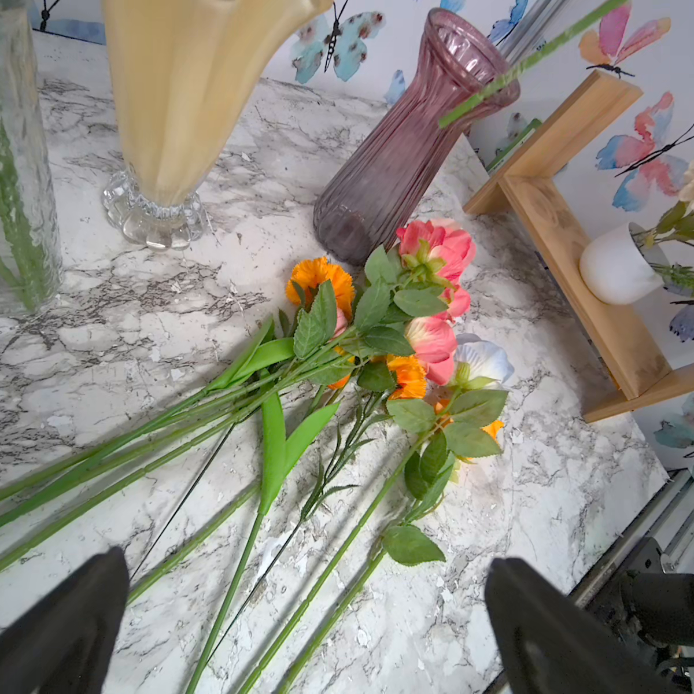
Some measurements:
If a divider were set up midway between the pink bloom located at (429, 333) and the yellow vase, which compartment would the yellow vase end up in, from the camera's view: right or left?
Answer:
Left
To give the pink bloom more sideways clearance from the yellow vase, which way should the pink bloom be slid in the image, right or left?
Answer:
Right
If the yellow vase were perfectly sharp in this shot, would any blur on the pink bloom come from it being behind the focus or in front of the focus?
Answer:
Behind the focus
